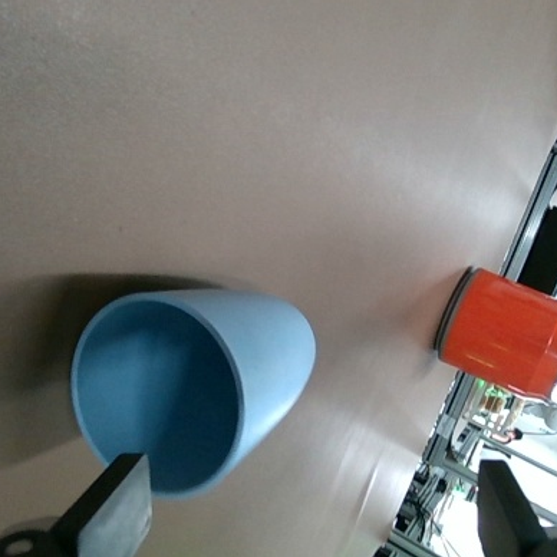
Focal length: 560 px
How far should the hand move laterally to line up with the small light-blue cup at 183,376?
Should be 2.7 in left.
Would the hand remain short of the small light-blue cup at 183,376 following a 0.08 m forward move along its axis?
yes
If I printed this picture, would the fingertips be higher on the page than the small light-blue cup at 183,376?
No.
